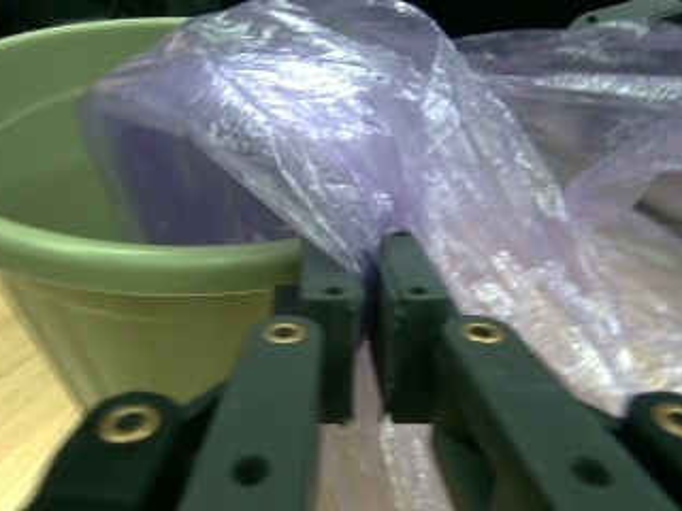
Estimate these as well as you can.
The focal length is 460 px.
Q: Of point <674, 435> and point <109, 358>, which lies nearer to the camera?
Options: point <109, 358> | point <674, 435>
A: point <674, 435>
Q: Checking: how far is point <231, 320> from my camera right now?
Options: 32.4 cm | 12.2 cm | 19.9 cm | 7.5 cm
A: 12.2 cm
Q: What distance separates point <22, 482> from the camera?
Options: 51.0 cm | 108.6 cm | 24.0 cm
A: 24.0 cm
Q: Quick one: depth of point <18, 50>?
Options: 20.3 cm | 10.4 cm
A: 20.3 cm
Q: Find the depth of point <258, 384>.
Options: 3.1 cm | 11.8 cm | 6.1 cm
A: 6.1 cm
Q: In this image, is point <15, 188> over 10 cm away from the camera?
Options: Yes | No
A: Yes
